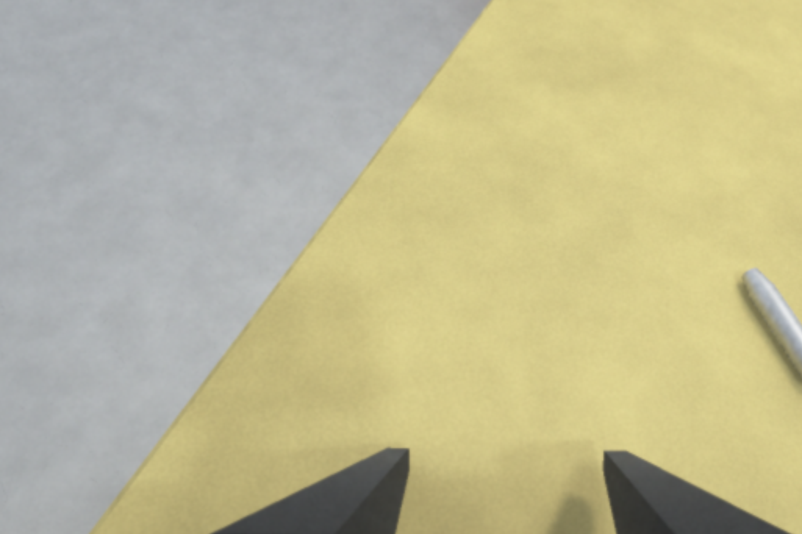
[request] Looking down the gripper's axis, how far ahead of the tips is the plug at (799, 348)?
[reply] 3.5 cm
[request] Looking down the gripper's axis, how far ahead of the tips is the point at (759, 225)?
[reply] 7.5 cm
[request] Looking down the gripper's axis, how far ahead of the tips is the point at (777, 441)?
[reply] 2.3 cm
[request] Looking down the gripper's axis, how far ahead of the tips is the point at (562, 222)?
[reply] 6.1 cm
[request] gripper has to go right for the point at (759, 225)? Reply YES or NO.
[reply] YES
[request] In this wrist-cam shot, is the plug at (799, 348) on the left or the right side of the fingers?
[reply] Right
